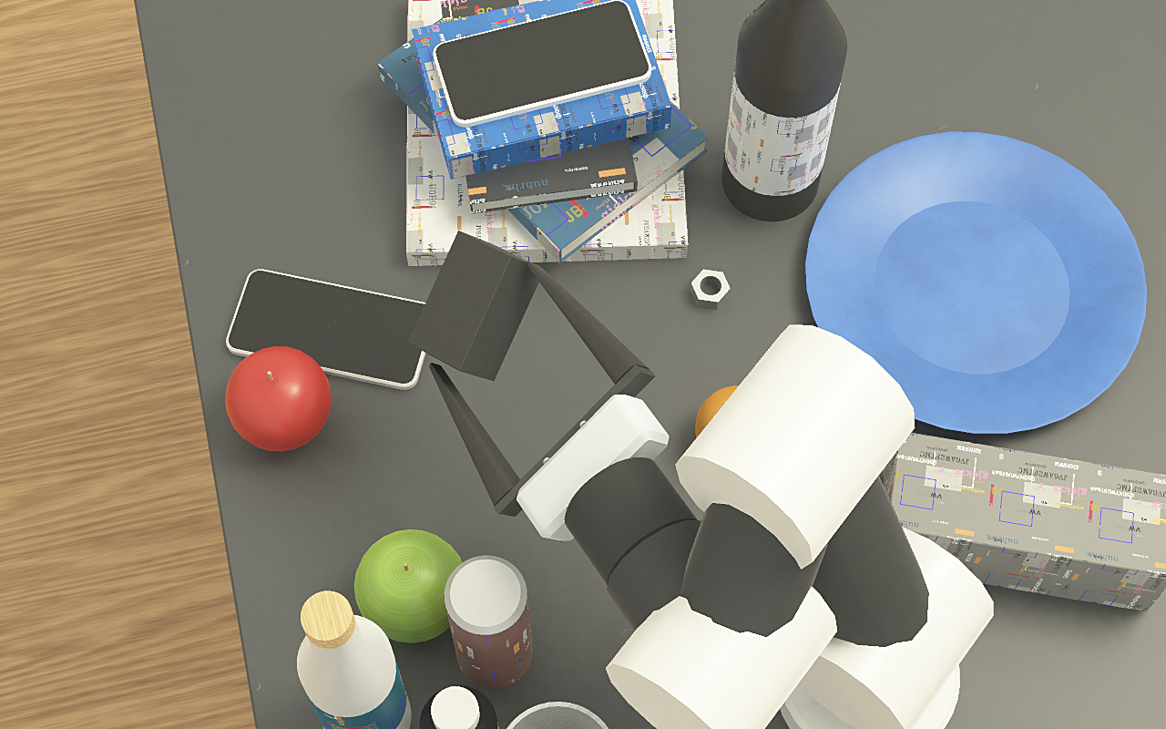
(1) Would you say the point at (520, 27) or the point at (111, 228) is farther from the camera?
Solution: the point at (111, 228)
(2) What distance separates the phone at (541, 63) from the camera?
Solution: 1.44 m
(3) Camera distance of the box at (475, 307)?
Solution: 1.25 m
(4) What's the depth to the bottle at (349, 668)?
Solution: 1.17 m
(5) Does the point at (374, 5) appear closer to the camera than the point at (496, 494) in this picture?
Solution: no
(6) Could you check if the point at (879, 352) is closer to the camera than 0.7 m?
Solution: no
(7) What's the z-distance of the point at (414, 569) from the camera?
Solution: 1.30 m
